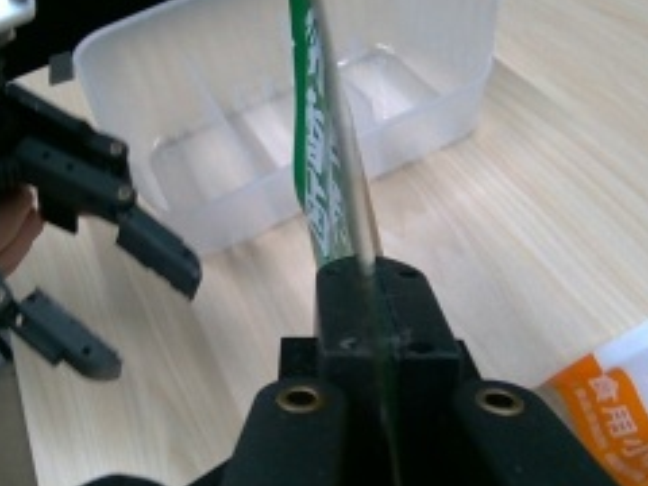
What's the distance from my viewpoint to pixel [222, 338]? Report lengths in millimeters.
Roughly 329 mm from the viewpoint.
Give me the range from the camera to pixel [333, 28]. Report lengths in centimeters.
It's 44.6 cm away.
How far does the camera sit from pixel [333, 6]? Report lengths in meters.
About 0.435 m from the camera.
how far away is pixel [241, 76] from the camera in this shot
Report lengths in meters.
About 0.436 m.
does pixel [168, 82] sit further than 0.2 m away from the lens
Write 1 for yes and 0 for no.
1
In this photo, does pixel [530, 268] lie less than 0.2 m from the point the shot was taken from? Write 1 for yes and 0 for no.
0
